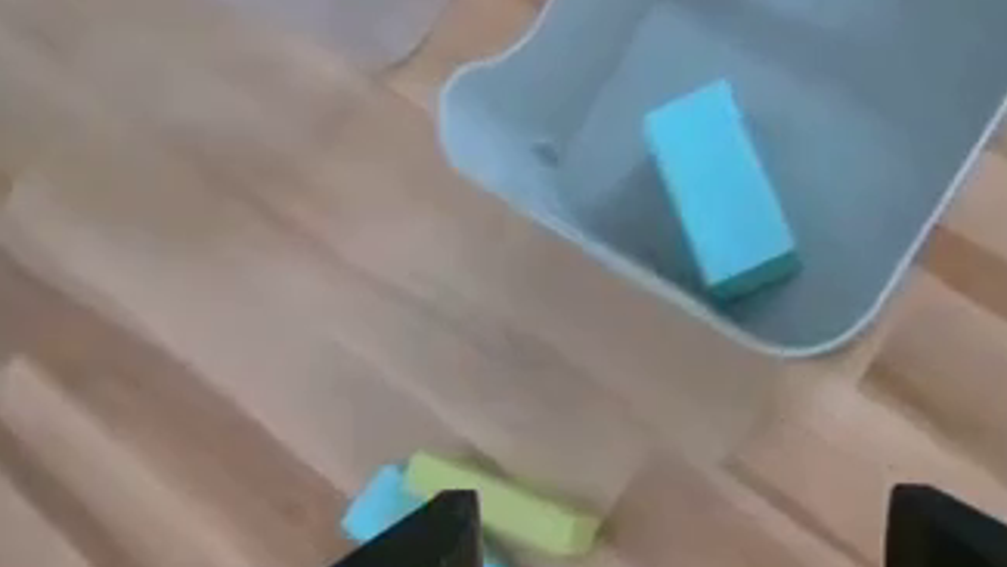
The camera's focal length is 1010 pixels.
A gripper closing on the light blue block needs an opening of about 3cm.
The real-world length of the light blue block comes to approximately 7cm.
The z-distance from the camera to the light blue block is 32cm.
